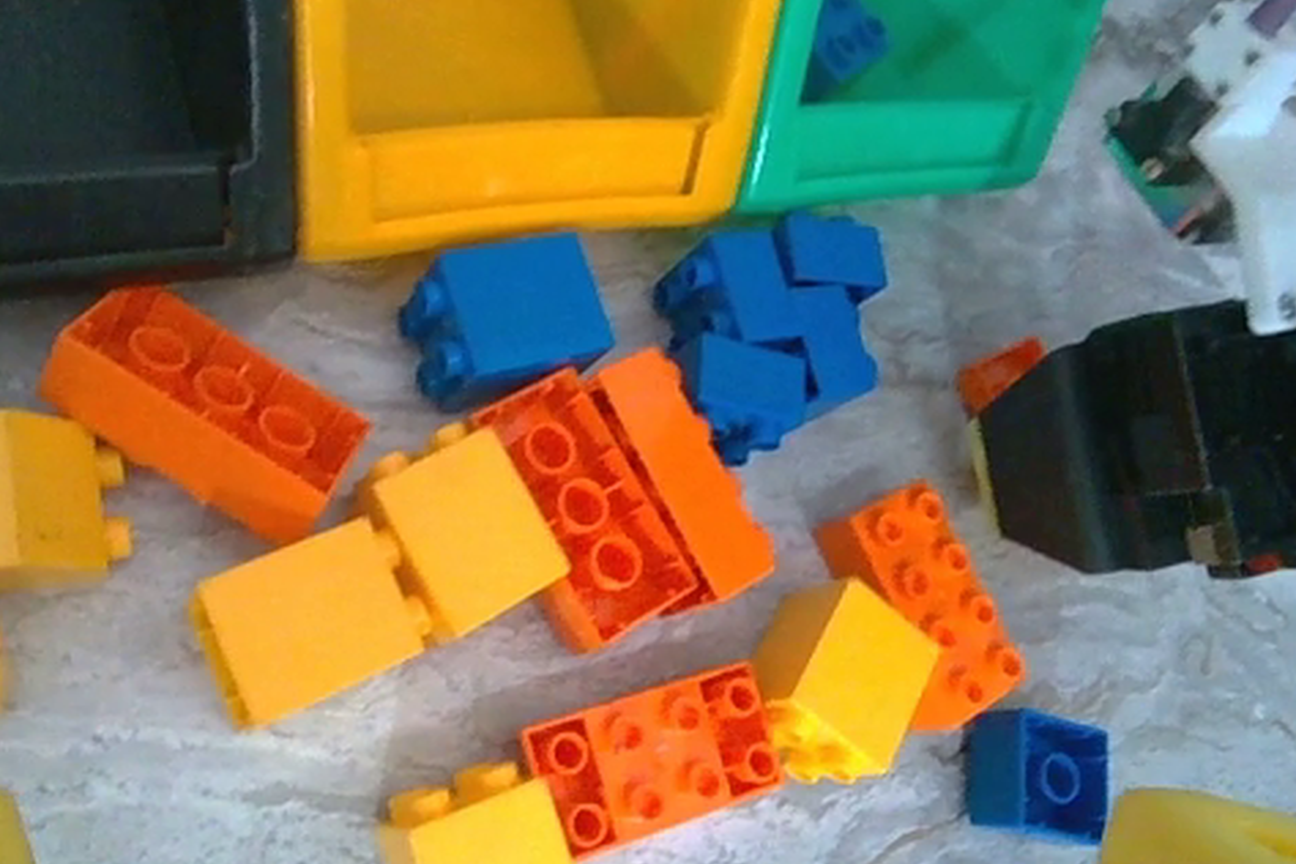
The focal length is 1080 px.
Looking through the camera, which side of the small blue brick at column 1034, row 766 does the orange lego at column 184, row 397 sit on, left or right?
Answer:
left
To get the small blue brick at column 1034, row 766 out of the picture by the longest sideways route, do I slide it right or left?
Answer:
left
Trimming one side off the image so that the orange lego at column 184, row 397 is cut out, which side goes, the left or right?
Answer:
left
